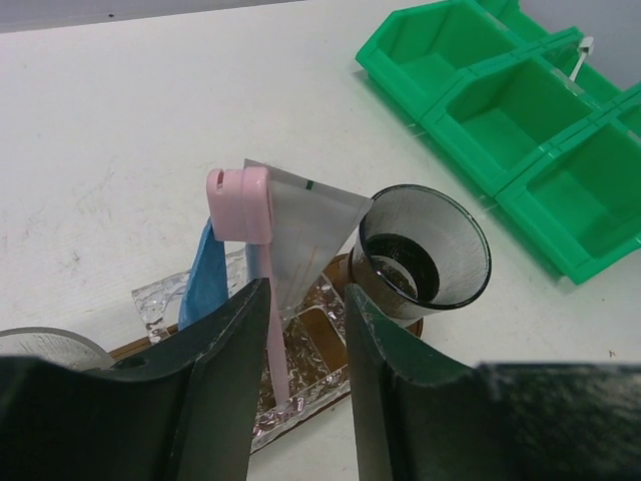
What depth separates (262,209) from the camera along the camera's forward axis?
0.141 metres

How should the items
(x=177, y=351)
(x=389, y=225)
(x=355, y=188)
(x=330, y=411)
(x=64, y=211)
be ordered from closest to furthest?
(x=177, y=351), (x=389, y=225), (x=330, y=411), (x=64, y=211), (x=355, y=188)

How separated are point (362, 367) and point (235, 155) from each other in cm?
34.8

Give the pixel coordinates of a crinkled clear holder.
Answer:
(326,346)

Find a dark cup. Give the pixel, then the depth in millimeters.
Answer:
[426,256], 278 millimeters

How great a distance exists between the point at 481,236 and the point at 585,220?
0.327 meters

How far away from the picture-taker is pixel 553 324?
15.37 inches

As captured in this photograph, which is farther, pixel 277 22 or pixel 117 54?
pixel 277 22

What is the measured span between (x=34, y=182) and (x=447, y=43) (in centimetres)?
52.8

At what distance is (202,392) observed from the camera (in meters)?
0.070

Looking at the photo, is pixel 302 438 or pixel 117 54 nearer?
pixel 302 438

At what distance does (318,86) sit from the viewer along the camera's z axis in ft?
1.588

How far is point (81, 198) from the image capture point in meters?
0.335

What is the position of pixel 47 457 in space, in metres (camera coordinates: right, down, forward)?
(-0.025, 0.020, 0.036)

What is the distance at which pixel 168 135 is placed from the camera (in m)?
0.391

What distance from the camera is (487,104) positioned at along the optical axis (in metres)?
0.524

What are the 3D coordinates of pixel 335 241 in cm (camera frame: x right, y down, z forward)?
(0.7, -0.2, 16.8)

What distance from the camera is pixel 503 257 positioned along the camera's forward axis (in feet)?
1.372

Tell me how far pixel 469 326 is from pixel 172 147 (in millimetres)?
331
